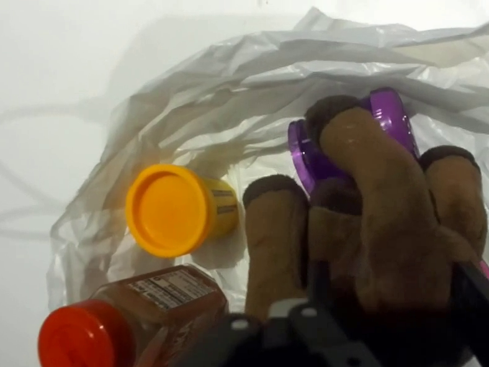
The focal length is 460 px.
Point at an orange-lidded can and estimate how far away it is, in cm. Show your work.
Position in the image: (167, 211)
Endpoints: (182, 166), (182, 255)
Apparent size = 255 - 166 = 89 px
Real size ≈ 4.7 cm
Depth = focal length · real size / apparent size = 460 · 4.7 / 89 = 24.3 cm
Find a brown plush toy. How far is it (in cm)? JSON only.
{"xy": [400, 205], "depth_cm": 16.9}
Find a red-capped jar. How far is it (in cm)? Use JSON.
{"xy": [164, 326], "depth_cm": 23.0}
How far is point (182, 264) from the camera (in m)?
0.295
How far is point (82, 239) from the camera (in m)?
0.242
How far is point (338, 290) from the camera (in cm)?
17.0
